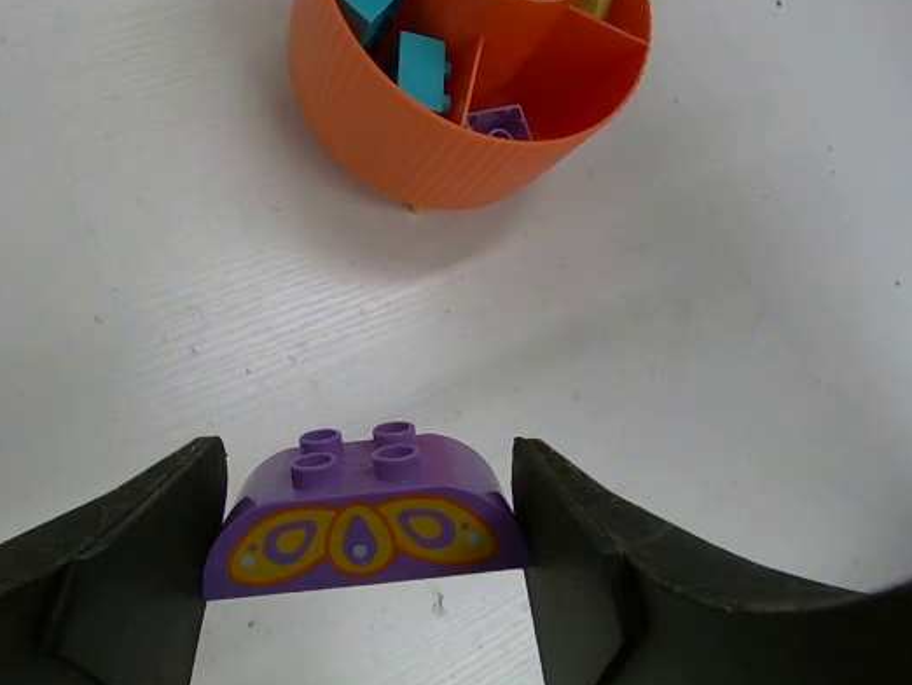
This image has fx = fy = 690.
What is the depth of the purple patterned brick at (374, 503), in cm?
12.4
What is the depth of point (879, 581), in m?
0.409
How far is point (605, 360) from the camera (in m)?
0.372
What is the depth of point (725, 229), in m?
0.415
